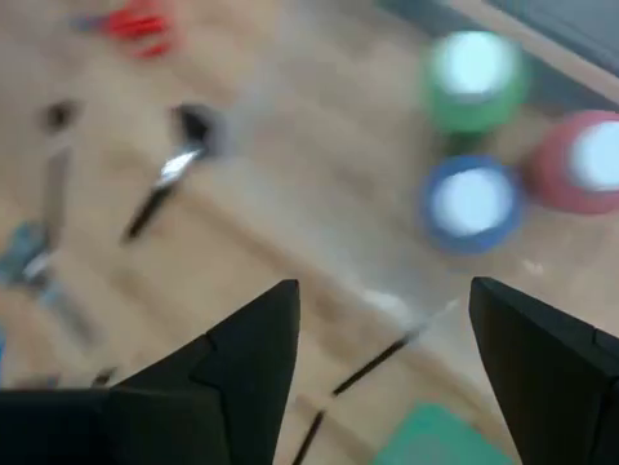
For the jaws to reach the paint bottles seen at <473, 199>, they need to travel 2 inches to the right, 0 inches up and 3 inches forward.
